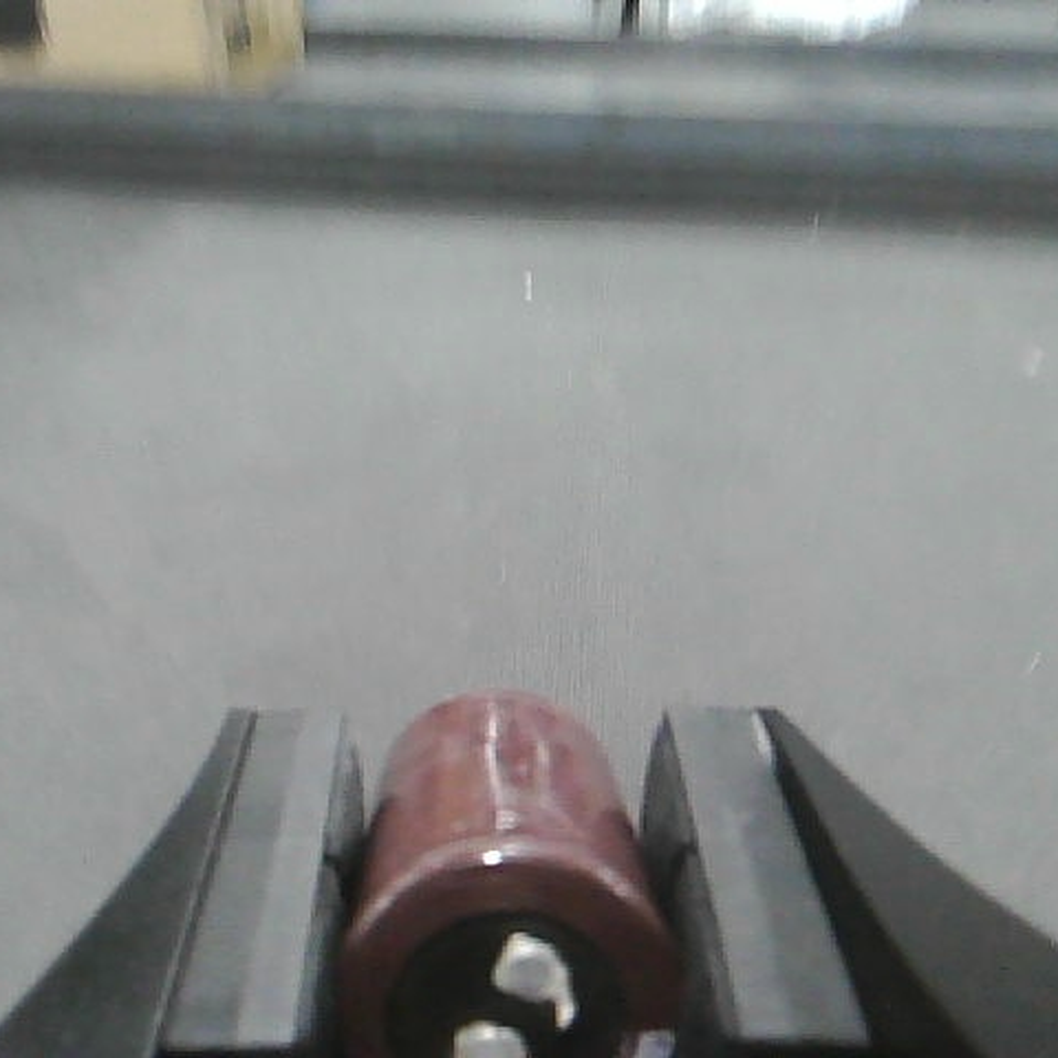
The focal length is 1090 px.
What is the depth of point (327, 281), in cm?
70.8
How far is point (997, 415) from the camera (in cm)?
59.9
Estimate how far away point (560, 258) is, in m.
0.733
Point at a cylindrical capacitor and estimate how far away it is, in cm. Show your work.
Position in the image: (505, 935)
Opposite edges: (362, 875), (642, 875)
Span in the image = 642 − 362 = 280 px
Real span ≈ 2.4 cm
Distance from the camera = focal length × real span ÷ span in the image = 1090 × 2.4 ÷ 280 = 9.3 cm
